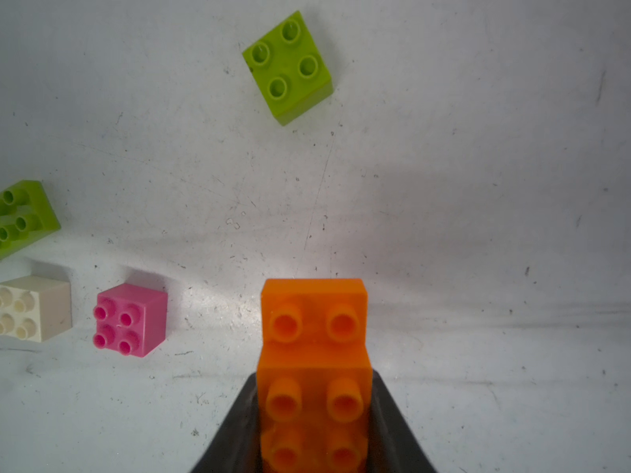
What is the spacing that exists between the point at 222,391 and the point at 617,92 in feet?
0.852

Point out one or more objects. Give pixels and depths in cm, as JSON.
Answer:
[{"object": "pink brick", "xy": [132, 320], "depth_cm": 14.5}, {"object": "cream brick", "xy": [33, 307], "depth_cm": 15.9}, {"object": "long lime brick", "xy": [2, 223], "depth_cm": 16.0}, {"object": "orange bricks", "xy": [313, 327], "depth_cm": 8.2}, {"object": "small lime brick", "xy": [289, 68], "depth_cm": 12.4}]

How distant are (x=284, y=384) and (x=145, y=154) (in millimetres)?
150

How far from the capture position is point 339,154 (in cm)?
14.4

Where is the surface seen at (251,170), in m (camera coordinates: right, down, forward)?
(-0.036, -0.035, 0.151)

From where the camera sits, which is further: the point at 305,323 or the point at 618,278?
the point at 618,278

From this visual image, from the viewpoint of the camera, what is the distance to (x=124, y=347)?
15.1 centimetres

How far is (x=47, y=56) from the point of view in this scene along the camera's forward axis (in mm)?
157

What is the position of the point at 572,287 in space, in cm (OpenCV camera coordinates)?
(13.4, 2.5, 13.8)

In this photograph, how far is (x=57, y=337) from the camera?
0.596 ft

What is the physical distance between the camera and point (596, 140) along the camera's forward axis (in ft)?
0.422

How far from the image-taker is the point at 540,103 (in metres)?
0.130

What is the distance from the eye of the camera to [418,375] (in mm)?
154

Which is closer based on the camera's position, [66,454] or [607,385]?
[607,385]

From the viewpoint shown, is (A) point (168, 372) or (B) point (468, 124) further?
(A) point (168, 372)

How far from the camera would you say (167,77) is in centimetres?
15.0

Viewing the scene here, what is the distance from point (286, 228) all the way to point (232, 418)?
0.096m

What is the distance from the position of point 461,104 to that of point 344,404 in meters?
0.138
